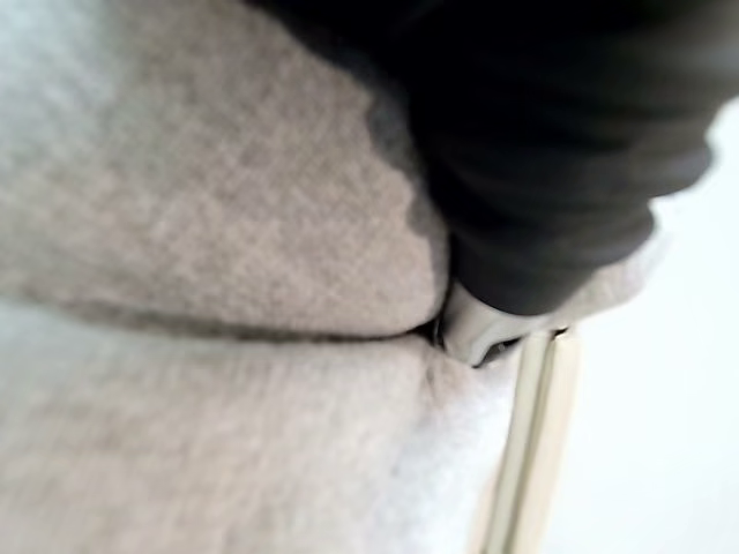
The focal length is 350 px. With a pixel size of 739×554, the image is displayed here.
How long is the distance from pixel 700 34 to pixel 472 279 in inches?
1.68

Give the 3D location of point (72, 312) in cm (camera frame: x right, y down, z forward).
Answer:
(-4.8, 0.4, 5.4)

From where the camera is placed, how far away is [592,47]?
34mm

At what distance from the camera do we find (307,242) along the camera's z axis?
0.06 meters

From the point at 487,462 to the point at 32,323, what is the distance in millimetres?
98

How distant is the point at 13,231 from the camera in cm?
4.6

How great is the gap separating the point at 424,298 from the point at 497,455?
0.196ft

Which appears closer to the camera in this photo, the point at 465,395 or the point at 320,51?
the point at 320,51

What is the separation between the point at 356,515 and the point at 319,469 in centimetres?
1.3

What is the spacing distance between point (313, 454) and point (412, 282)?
3.7 cm

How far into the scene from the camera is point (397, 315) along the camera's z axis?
7.0cm

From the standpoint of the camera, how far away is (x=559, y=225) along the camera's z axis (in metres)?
0.05

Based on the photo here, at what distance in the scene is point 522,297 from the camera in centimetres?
6.4

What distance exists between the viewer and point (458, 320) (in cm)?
7.5

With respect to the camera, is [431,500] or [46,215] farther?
[431,500]

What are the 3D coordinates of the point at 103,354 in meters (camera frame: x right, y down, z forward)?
(-0.043, 0.011, 0.054)

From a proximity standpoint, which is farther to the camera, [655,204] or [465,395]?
[465,395]

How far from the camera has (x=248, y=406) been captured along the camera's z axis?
0.199 feet

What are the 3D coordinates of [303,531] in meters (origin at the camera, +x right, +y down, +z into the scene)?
(-0.013, 0.043, 0.061)

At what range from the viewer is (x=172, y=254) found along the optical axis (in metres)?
0.05

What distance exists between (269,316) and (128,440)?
0.03 metres
